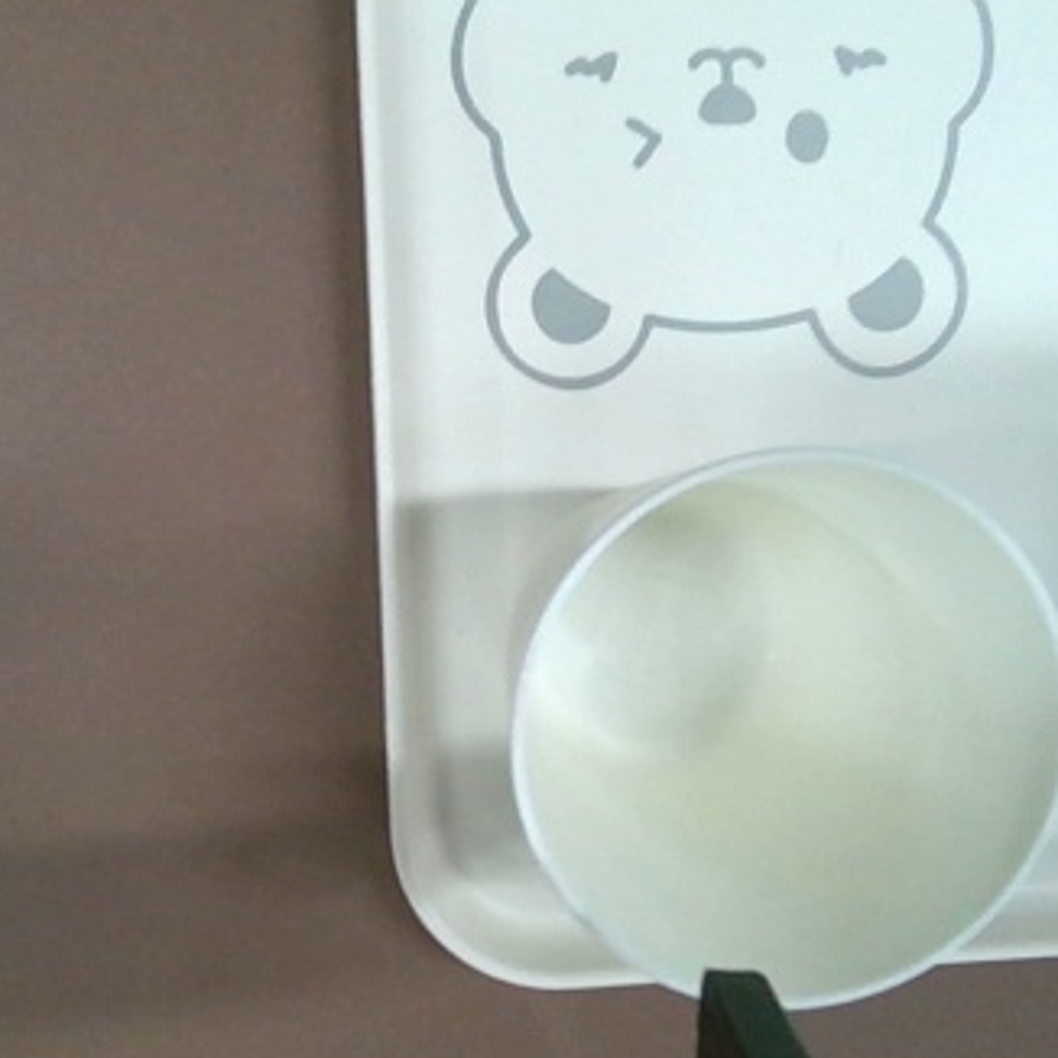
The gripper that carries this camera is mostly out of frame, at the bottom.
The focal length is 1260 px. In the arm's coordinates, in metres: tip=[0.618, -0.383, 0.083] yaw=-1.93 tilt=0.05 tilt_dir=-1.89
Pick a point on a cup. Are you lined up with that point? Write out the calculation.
Cup: at (796, 679)
Going straight down, the gripper lands at: (335, 833)
Error right in the picture ≈ 0.093 m
Error up in the picture ≈ 0.029 m
Picture right, in the arm's axes = (cos(yaw), sin(yaw)) = (cos(-1.93), sin(-1.93)) = (-0.352, -0.936)
Picture up, in the arm's axes = (-sin(yaw), cos(yaw)) = (0.936, -0.352)
Move = error right × picture right + error up × picture up = 0.093 × (-0.352, -0.936) + 0.029 × (0.936, -0.352) = (-0.006, -0.097) m
Goal = tip + move = (0.618, -0.383) + (-0.006, -0.097) = (0.612, -0.480) m
Distance to move = √((-0.006)² + (-0.097)²) = 0.097 m
Lined up (within 0.02 m)? 0.097 ≥ 0.02, so no
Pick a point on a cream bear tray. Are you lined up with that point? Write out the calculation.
Cream bear tray: at (968, 134)
Going straight down, the gripper lands at: (335, 833)
Error right in the picture ≈ 0.126 m
Error up in the picture ≈ 0.136 m
Picture right, in the arm's axes = (cos(yaw), sin(yaw)) = (cos(-1.93), sin(-1.93)) = (-0.352, -0.936)
Picture up, in the arm's axes = (-sin(yaw), cos(yaw)) = (0.936, -0.352)
Move = error right × picture right + error up × picture up = 0.126 × (-0.352, -0.936) + 0.136 × (0.936, -0.352) = (0.083, -0.166) m
Goal = tip + move = (0.618, -0.383) + (0.083, -0.166) = (0.701, -0.549) m
Distance to move = √(0.083² + (-0.166)²) = 0.186 m
Lined up (within 0.02 m)? 0.186 ≥ 0.02, so no
